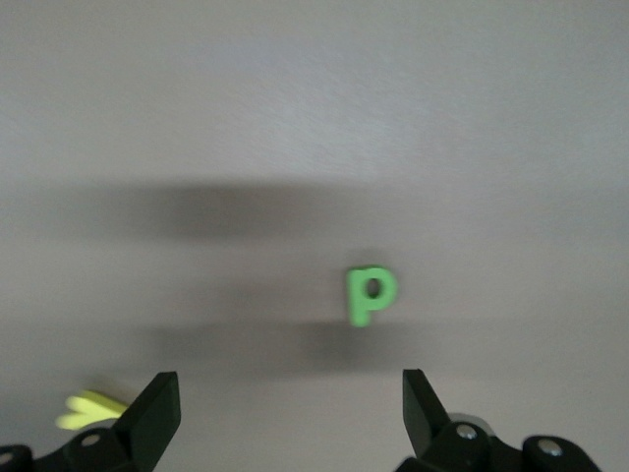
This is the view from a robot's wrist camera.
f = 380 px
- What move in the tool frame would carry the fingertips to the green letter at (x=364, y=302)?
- right 1.4 inches; up 0.9 inches; forward 1.3 inches
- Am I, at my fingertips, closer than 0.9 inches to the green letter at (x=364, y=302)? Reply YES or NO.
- NO
